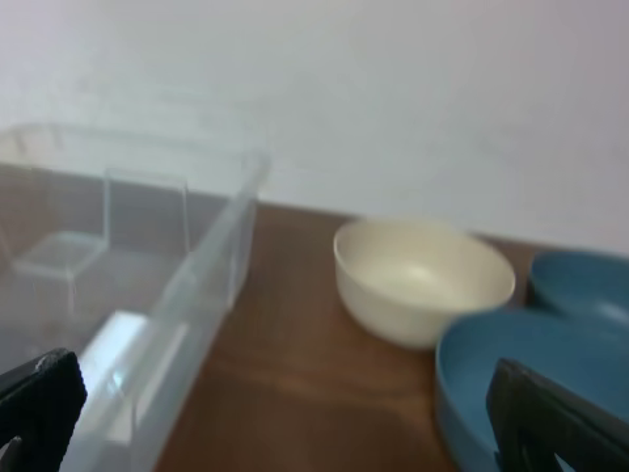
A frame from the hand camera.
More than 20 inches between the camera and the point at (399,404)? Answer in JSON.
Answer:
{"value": false}
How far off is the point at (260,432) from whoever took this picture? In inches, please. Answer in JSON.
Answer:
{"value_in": 11.7}
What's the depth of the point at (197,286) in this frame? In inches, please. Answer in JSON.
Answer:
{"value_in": 9.0}
